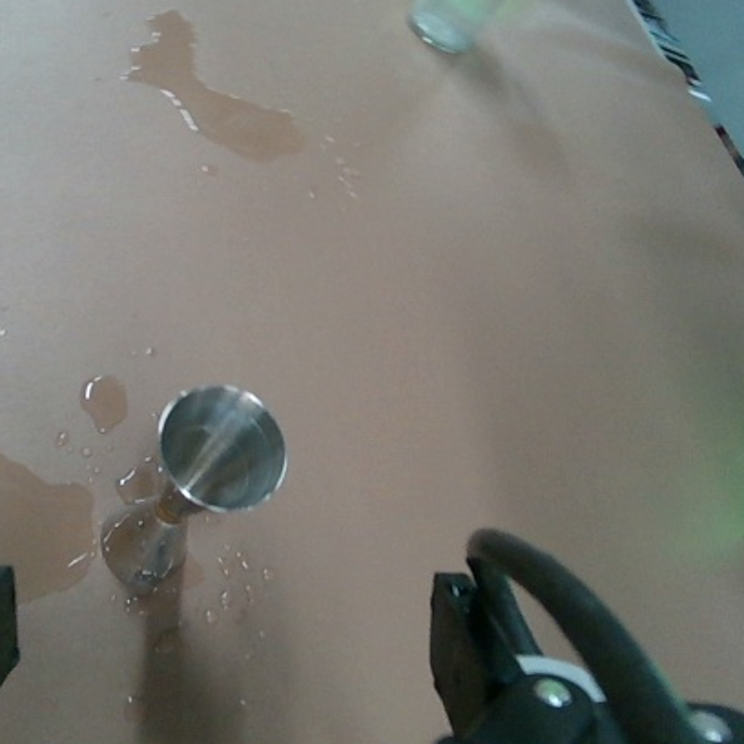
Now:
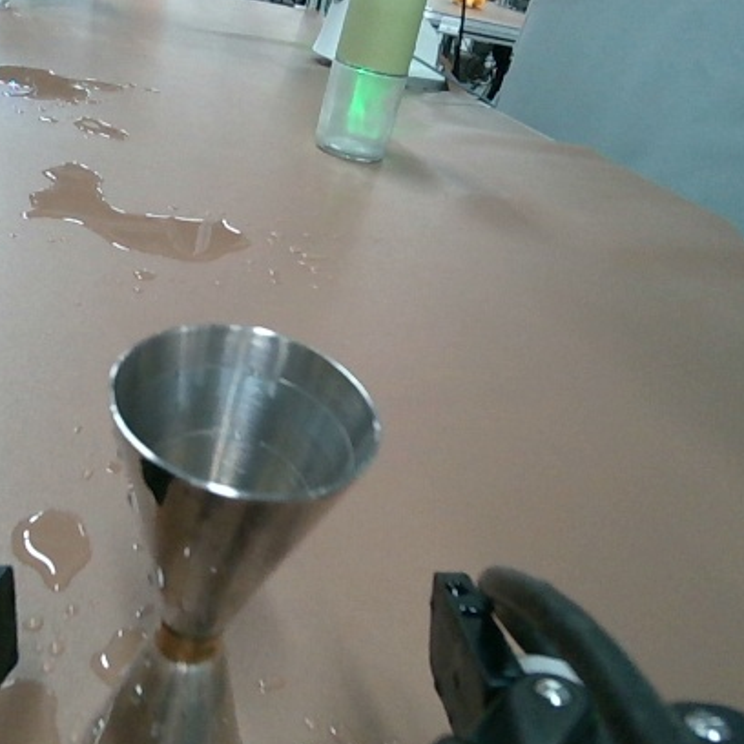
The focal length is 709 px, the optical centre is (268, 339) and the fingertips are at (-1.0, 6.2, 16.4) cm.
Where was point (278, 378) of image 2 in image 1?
[253, 420]
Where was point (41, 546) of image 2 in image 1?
[96, 400]
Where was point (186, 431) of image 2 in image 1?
[192, 425]
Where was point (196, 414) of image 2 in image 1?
[200, 419]
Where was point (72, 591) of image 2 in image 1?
[111, 436]
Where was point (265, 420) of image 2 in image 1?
[242, 436]
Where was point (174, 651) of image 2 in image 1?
[162, 515]
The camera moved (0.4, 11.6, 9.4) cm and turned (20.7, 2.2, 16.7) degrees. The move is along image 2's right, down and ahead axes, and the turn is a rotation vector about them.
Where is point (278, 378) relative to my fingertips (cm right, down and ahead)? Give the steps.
In image 1: (253, 420)
Lens distortion: small
Corrected for the turn = (253, 420) rotated by (-20.7, -2.2, -16.7) degrees = (290, 705)
Parallax in y = 705 - 378 = 327 px
Pixels from centre = 705 - 339 = 366 px
Depth = (focal length · move down - pixels from centre · move ahead) / parallax = (709 · 11.6 - 366 · 9.4) / 327 = (8224.4 - 3440.4) / 327 = 4784 / 327 = 14.6 cm
Right of the camera = (x - centre x) · depth / focal length = (278 - 268) · 14.6 / 709 = 0.2 cm
Down from the camera = (y - centre y) · depth / focal length = (378 - 339) · 14.6 / 709 = 0.8 cm
From the fingertips = (right, down, depth) - fingertips = (0.2, 0.8, 14.6) - (-1.0, 6.2, 16.4) = (1.2, -5.4, -1.8) cm
Would the fingertips close on that exact spot? no
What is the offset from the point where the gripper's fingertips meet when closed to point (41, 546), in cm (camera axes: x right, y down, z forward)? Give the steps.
In image 1: (96, 400)
Lens distortion: small
Corrected for the turn = (96, 400) rotated by (-20.7, -2.2, -16.7) degrees = (113, 738)
Parallax in y = 738 - 546 = 192 px
Pixels from centre = 738 - 339 = 399 px
Depth = (focal length · move down - pixels from centre · move ahead) / parallax = (709 · 11.6 - 399 · 9.4) / 192 = (8224.4 - 3750.6) / 192 = 4473.8 / 192 = 23.3 cm
Right of the camera = (x - centre x) · depth / focal length = (41 - 268) · 23.3 / 709 = -7.5 cm
Down from the camera = (y - centre y) · depth / focal length = (546 - 339) · 23.3 / 709 = 6.8 cm
From the fingertips = (right, down, depth) - fingertips = (-7.5, 6.8, 23.3) - (-1.0, 6.2, 16.4) = (-6.5, 0.6, 6.9) cm
Would the fingertips close on that exact spot? no
